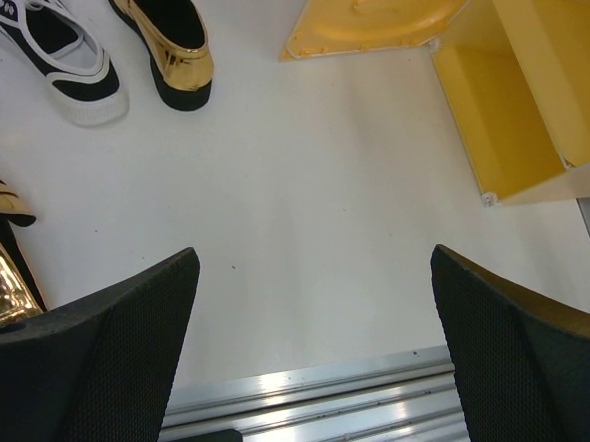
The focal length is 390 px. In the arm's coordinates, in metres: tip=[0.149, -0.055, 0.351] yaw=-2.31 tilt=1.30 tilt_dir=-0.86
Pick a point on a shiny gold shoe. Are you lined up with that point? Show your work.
Shiny gold shoe: at (15, 296)
Spot straight below the gripper: (196, 329)
Offset right in the picture ≈ -0.168 m
Offset up in the picture ≈ 0.018 m
Picture right, in the arm's axes = (cos(yaw), sin(yaw)) = (cos(-2.31), sin(-2.31)) = (-0.674, -0.739)
Picture up, in the arm's axes = (-sin(yaw), cos(yaw)) = (0.739, -0.674)
Move = offset right × picture right + offset up × picture up = -0.168 × (-0.674, -0.739) + 0.018 × (0.739, -0.674) = (0.127, 0.112) m
New position = tip + move = (0.149, -0.055) + (0.127, 0.112) = (0.276, 0.057) m
Length of the move = √(0.127² + 0.112²) = 0.169 m
Lined up (within 0.02 m)? 0.169 ≥ 0.02, so no
